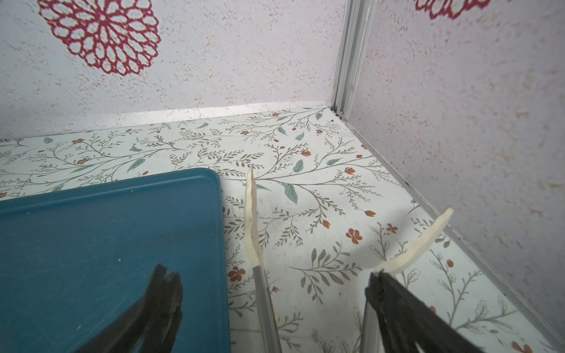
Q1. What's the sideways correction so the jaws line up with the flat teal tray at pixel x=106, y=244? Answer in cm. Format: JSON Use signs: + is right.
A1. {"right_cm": -17.5}

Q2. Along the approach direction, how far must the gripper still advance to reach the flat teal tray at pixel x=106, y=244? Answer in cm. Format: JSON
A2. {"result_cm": 8.8}

